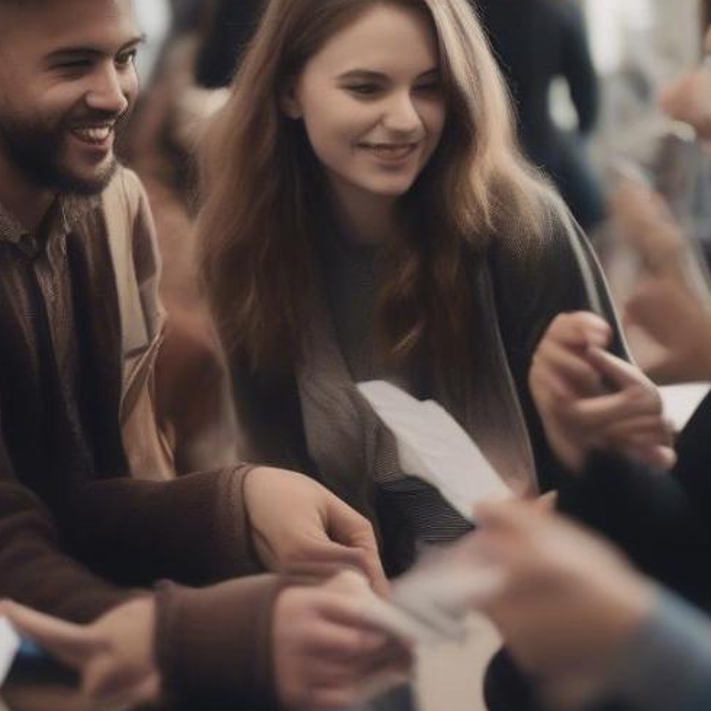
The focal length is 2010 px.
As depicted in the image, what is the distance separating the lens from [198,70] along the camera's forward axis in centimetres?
490

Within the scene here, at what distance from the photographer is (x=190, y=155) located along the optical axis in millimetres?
3049

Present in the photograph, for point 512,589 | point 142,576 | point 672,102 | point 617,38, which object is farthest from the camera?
point 617,38

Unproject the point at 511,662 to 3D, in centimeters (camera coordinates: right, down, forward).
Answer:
(13, 26, 170)

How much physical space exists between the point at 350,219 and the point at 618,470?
2.58ft

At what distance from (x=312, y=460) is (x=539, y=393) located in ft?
1.99

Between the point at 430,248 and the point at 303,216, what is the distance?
0.72ft

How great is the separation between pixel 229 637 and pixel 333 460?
2.77ft

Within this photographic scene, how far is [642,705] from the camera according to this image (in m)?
1.10

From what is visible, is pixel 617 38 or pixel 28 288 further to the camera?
pixel 617 38

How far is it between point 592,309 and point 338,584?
2.76 feet

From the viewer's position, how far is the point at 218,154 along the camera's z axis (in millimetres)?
2686

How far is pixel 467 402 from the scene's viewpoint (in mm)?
2466

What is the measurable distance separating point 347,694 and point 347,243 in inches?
42.8

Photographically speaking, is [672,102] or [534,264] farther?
[672,102]

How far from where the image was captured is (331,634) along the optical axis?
62.4 inches

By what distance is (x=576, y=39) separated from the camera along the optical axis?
5.17 meters

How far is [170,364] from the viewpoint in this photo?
8.42ft

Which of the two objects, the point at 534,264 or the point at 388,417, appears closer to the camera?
the point at 388,417

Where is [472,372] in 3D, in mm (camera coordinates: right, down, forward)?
(143, 20, 2475)

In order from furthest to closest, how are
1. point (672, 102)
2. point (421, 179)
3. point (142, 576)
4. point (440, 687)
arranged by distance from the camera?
1. point (672, 102)
2. point (421, 179)
3. point (142, 576)
4. point (440, 687)

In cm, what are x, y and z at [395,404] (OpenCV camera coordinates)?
(4, 5, 188)

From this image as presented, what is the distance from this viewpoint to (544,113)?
4913mm
